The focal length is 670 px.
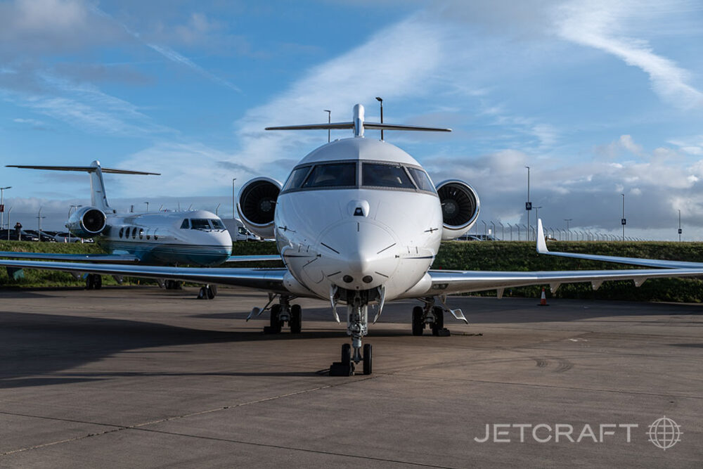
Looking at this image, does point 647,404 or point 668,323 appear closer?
point 647,404

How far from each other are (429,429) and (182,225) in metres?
24.4

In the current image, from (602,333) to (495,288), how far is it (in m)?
3.18

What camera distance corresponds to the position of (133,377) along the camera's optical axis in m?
7.70

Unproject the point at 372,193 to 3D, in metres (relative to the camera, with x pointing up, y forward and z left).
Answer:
(0.50, 8.27, -0.26)

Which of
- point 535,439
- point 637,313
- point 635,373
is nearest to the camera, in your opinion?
point 535,439

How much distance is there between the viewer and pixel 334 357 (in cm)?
959

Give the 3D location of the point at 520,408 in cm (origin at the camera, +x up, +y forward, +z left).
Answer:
(-156, 598, -151)

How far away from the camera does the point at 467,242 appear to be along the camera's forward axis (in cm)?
3228

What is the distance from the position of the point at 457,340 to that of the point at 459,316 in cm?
61

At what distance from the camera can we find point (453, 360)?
30.7 ft

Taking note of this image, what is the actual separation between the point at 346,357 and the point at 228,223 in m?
57.9

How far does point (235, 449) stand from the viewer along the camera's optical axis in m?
4.61

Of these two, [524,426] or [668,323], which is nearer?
[524,426]

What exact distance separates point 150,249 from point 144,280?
26.7 ft

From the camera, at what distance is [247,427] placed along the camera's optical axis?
5.28 metres

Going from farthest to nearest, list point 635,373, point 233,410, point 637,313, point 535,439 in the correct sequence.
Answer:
point 637,313 > point 635,373 > point 233,410 > point 535,439

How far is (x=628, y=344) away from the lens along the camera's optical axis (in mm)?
11531

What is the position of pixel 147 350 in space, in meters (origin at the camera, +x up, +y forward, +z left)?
(-1.79, 10.33, 3.15)

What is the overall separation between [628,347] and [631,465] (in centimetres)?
737

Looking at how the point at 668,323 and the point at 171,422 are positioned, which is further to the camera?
the point at 668,323

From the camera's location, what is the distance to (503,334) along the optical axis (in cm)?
1346

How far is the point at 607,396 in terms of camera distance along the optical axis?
21.8 ft
